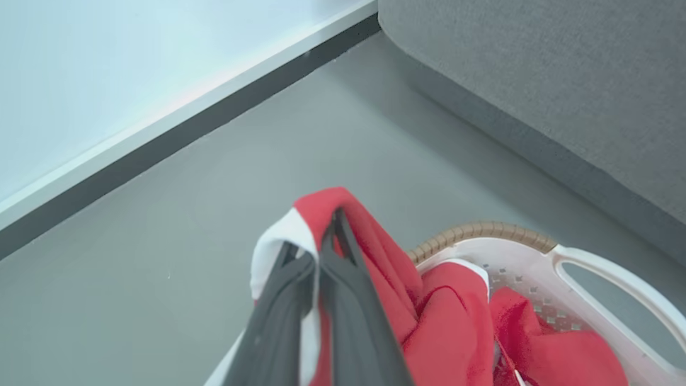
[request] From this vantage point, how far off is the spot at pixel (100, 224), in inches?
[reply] About 15.0 in
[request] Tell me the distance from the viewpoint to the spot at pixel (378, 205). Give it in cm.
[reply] About 42.3 cm
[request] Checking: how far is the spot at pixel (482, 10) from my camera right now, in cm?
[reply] About 31.7 cm
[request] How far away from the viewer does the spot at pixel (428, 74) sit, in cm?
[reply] About 40.6 cm
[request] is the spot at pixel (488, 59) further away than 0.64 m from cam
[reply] No
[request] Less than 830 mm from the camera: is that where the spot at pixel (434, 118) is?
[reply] Yes
